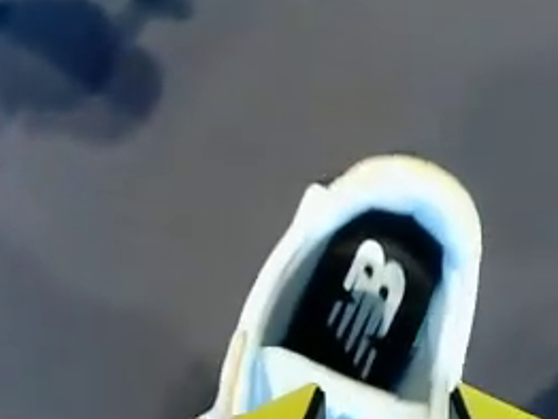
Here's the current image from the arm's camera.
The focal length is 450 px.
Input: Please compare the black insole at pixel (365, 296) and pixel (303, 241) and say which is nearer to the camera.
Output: Pixel (303, 241) sits closer.
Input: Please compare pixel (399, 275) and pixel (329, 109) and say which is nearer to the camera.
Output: Pixel (399, 275) sits closer.
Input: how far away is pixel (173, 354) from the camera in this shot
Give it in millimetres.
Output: About 248 millimeters from the camera.
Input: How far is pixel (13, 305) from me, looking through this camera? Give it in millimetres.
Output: The camera is 263 millimeters from pixel (13, 305).
